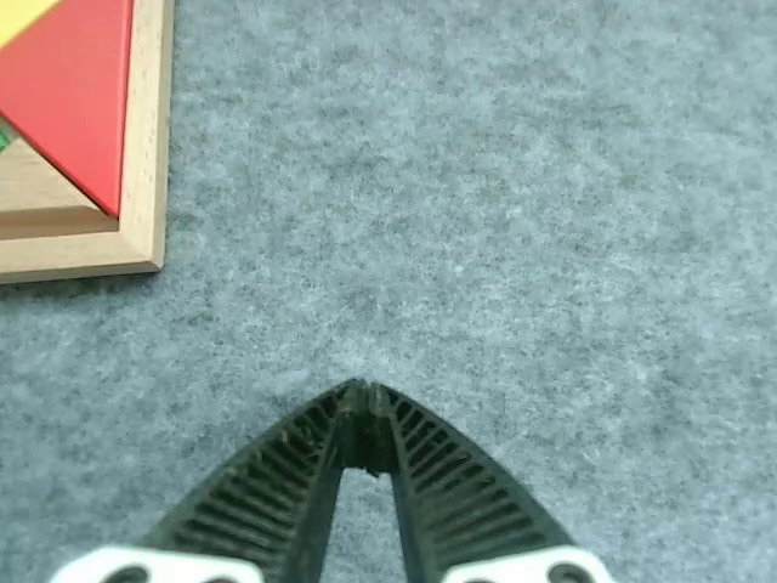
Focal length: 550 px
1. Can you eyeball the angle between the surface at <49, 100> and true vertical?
~88°.
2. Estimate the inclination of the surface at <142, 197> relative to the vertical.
~87°.
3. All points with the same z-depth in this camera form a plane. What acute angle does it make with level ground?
~17°.
